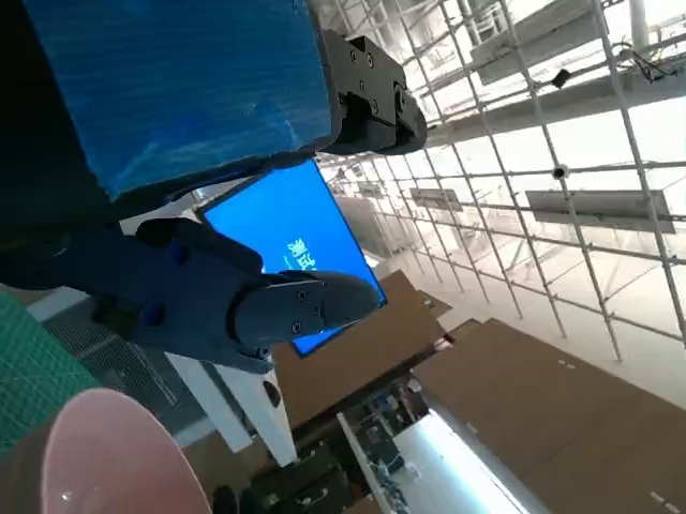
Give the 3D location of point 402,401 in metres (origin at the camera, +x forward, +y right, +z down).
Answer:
(3.573, 0.518, 1.204)

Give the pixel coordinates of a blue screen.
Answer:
(284,241)

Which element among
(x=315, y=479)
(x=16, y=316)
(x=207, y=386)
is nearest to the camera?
(x=16, y=316)

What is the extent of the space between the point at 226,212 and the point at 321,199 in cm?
28.6

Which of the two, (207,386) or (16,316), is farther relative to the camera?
(207,386)

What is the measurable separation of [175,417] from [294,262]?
625 millimetres

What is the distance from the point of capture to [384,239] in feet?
18.684

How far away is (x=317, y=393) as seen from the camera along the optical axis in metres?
3.515

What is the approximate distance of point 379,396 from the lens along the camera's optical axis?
3573 millimetres

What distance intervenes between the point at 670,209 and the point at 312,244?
2.481 meters

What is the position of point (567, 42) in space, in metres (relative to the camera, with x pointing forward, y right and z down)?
(2.447, 1.329, -1.281)

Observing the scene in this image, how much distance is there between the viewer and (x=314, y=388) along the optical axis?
353.2cm

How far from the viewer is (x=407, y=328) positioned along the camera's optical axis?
3.812 meters

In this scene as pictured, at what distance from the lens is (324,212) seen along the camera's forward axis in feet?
4.223

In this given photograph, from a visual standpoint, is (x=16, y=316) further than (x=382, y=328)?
No

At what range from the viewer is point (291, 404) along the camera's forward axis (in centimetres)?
346.6

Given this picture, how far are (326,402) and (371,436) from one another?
45.4 centimetres

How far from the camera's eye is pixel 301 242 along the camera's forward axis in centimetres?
126.5
